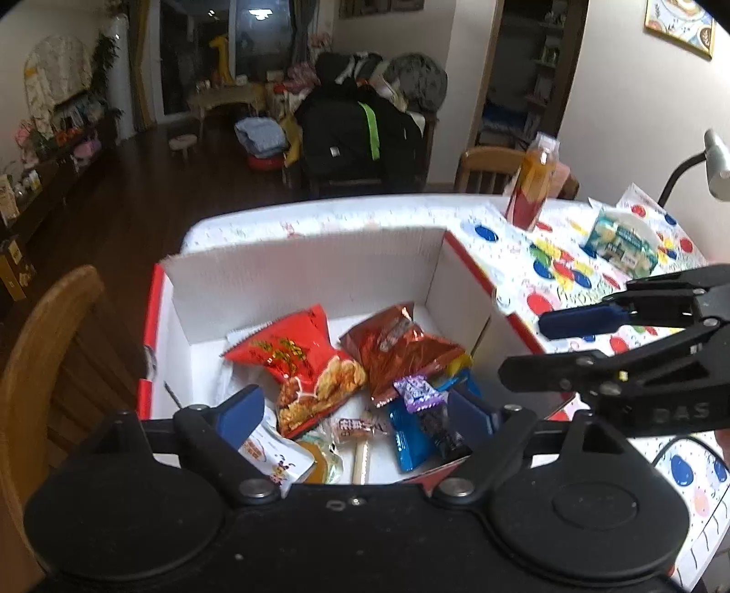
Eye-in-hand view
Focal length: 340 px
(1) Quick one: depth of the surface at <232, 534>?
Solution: 0.045 m or so.
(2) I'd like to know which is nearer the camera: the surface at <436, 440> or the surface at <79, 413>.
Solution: the surface at <436, 440>
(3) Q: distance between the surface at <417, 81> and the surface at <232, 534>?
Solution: Around 2.281 m.
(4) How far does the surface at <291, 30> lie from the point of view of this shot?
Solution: That's 3.341 m.
